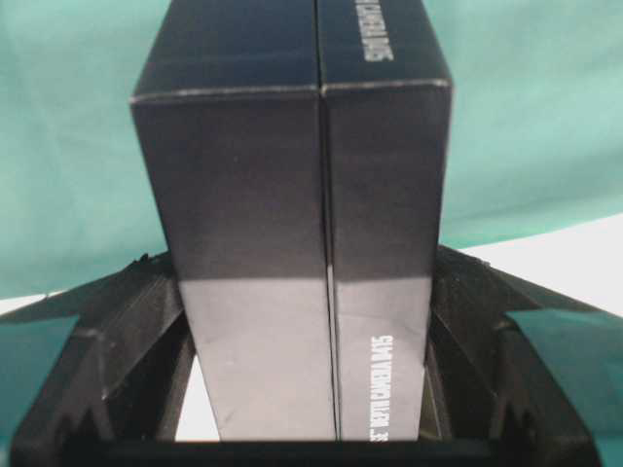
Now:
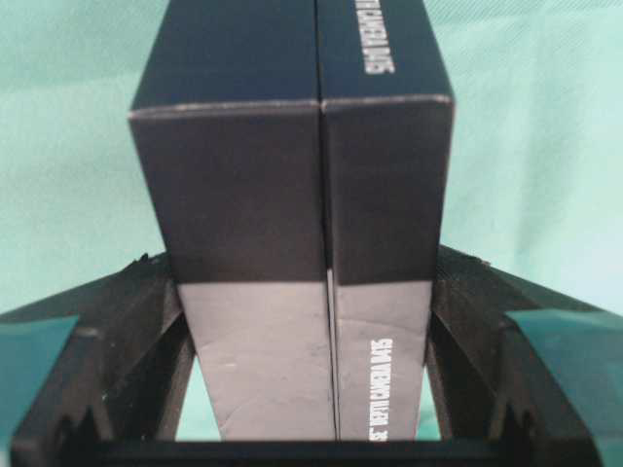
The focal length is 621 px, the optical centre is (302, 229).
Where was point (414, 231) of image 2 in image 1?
moved
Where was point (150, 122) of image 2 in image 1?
moved
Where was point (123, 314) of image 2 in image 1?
on the gripper
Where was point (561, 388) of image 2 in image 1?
on the gripper
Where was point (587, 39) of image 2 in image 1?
out of view
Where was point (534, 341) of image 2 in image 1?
on the gripper
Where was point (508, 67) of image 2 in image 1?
out of view
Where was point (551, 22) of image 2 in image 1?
out of view
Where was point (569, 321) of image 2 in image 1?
on the gripper
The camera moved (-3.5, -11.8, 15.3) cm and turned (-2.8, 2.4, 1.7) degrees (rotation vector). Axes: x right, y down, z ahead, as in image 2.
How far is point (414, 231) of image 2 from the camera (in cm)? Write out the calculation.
Same point in image 1: it moved, so can't triangulate
Depth by eye: about 11.4 cm
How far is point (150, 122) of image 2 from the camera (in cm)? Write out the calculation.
Same point in image 1: it moved, so can't triangulate
Depth by eye: about 9.8 cm
